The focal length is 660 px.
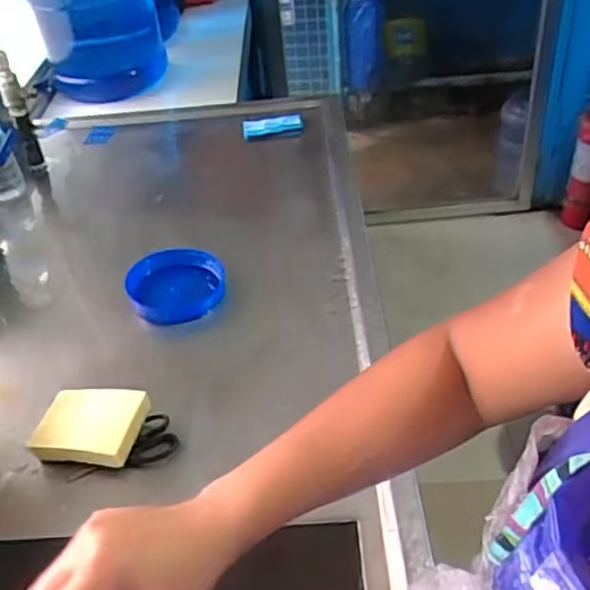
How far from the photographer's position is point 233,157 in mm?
1150

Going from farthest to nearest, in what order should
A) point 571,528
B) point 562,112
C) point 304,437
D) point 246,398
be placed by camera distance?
1. point 562,112
2. point 246,398
3. point 304,437
4. point 571,528

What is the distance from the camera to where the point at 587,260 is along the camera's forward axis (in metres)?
0.33

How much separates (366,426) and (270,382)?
0.30 meters

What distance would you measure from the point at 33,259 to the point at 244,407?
566mm

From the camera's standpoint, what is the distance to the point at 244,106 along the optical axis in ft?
4.00

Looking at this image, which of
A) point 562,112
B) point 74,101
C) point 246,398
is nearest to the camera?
point 246,398

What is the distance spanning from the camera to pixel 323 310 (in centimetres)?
81.4

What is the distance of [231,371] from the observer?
74.4 cm

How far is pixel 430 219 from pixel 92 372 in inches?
75.36

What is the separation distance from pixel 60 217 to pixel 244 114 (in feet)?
1.23

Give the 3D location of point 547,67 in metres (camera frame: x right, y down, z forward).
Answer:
(0.822, -0.741, 2.158)

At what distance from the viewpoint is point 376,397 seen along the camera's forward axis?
0.45m

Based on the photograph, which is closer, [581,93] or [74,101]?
[74,101]

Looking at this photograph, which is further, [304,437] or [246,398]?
[246,398]

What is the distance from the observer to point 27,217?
1.08 metres

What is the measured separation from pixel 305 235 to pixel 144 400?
14.62 inches

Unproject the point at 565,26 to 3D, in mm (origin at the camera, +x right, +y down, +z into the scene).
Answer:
(839, -832, 2055)

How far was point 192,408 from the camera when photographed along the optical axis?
2.303ft

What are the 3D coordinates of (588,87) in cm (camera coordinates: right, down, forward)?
(98.3, -69.5, 222.4)

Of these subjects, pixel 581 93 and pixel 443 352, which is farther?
pixel 581 93

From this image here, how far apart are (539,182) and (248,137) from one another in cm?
162.9

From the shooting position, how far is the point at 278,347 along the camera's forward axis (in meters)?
0.77
